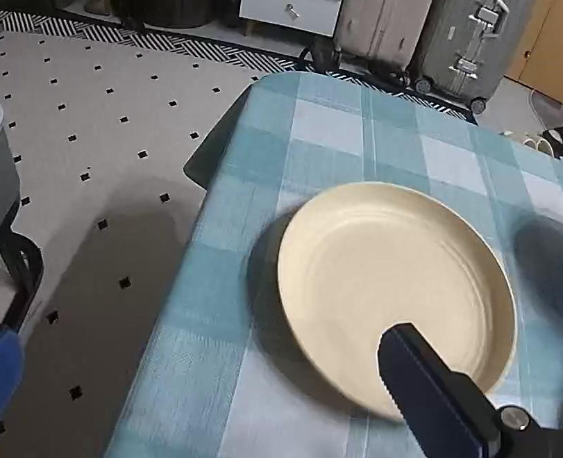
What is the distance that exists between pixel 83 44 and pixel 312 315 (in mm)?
1341

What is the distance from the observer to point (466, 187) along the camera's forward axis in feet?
1.385

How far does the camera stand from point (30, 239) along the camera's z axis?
0.738 metres

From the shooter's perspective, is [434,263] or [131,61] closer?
[434,263]

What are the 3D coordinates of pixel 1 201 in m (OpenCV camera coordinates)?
(-0.388, -0.034, 0.503)

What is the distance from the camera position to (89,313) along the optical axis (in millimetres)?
681

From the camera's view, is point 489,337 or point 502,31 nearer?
point 489,337

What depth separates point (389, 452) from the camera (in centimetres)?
23.7

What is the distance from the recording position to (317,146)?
0.404m

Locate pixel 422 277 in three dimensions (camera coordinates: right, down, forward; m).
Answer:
(0.112, 0.039, 0.323)

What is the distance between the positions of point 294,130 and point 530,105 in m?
1.841

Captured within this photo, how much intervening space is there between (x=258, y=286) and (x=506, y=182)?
0.335 m

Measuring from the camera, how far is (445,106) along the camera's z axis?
1451 millimetres

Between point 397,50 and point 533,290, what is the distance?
1.232m

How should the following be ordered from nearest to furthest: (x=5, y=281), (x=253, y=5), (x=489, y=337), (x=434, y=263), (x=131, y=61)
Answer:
1. (x=489, y=337)
2. (x=434, y=263)
3. (x=5, y=281)
4. (x=131, y=61)
5. (x=253, y=5)

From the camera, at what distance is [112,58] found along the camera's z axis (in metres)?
1.198

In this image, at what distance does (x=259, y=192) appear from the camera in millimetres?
349

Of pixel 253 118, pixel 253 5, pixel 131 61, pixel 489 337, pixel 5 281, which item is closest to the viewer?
pixel 489 337

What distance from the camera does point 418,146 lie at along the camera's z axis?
1.468 ft

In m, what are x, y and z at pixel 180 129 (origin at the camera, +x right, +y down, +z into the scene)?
(-0.254, -0.252, 1.039)

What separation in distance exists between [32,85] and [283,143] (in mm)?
1028

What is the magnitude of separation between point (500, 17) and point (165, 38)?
117.9cm

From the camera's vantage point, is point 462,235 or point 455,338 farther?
point 462,235
